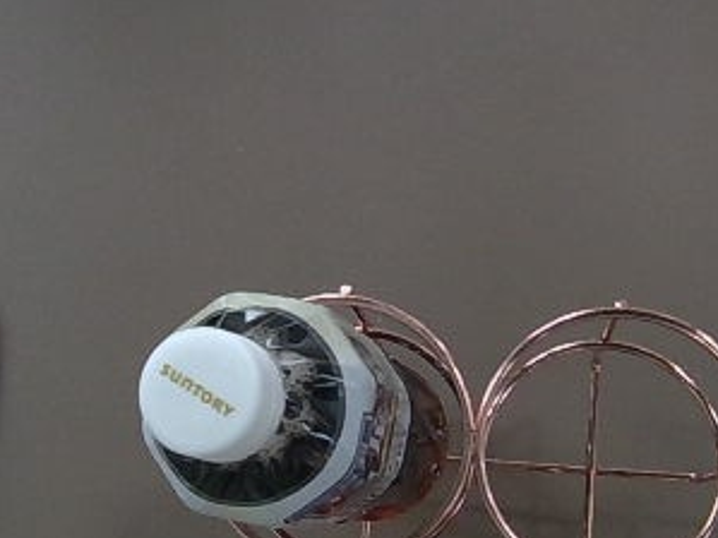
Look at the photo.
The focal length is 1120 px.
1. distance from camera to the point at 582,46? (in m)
0.538 m
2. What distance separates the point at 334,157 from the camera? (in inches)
20.8 in
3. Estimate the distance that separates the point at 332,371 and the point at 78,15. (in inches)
12.7 in
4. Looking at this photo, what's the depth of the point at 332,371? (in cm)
29.5 cm
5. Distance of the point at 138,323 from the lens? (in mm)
511 mm
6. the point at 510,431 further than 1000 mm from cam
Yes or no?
no
